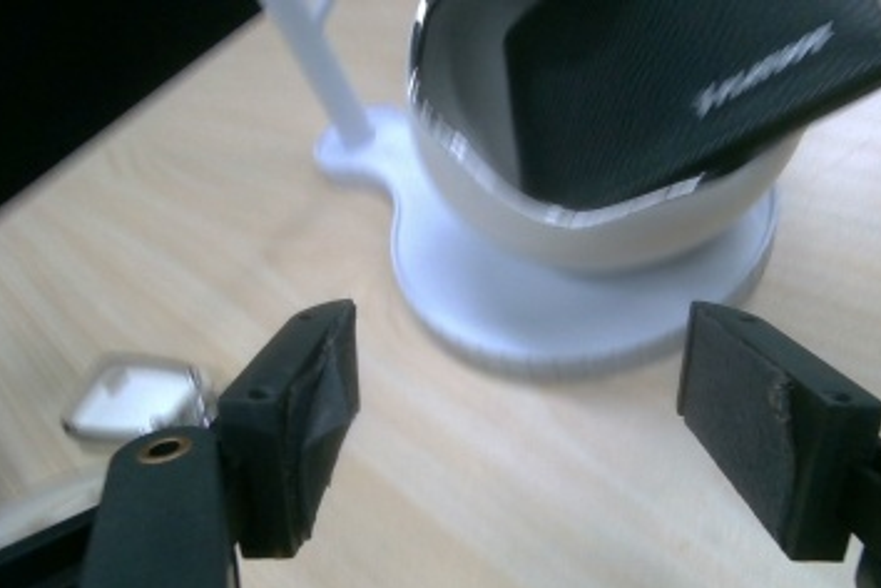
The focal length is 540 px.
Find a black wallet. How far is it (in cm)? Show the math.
Pixel: (663, 85)
Endpoints: (511, 104), (839, 104)
Size in pixels = 839 - 511 = 328 px
Physical size ~ 10.3 cm
Depth = focal length * physical size / size in pixels = 540 * 10.3 / 328 = 17.0 cm
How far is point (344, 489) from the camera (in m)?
0.207
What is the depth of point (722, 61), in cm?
15.1
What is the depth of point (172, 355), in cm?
27.9
